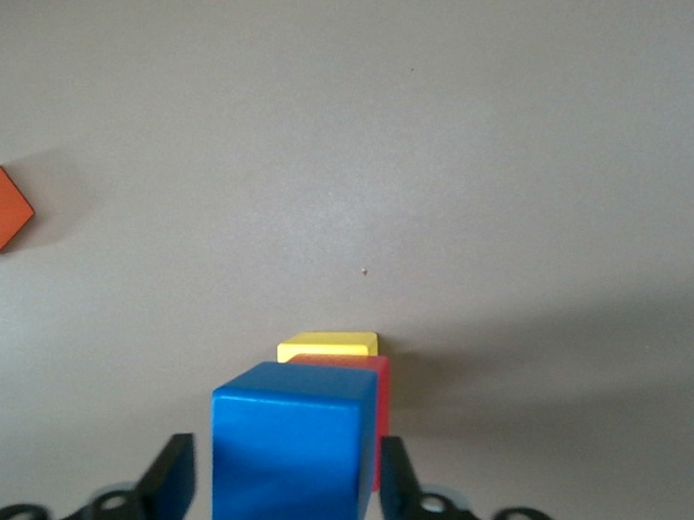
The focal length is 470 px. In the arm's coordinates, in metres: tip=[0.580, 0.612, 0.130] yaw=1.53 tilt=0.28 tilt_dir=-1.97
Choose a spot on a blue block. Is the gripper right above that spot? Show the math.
Blue block: at (292, 452)
Where the gripper would land: (290, 459)
Gap right in the picture: about 0.008 m
Gap up in the picture: about 0.010 m
Picture right, in the arm's axes = (cos(yaw), sin(yaw)) = (cos(1.53), sin(1.53)) = (0.041, 0.999)
Picture up, in the arm's axes = (-sin(yaw), cos(yaw)) = (-0.999, 0.041)
Move = gap right * picture right + gap up * picture up = 0.008 * (0.041, 0.999) + 0.010 * (-0.999, 0.041) = (-0.010, 0.008) m
New position = tip + move = (0.580, 0.612) + (-0.010, 0.008) = (0.570, 0.620) m
Length of the move = sqrt((-0.010)^2 + 0.008^2) = 0.013 m
Lined up (within 0.02 m)? 0.013 < 0.02, so yes
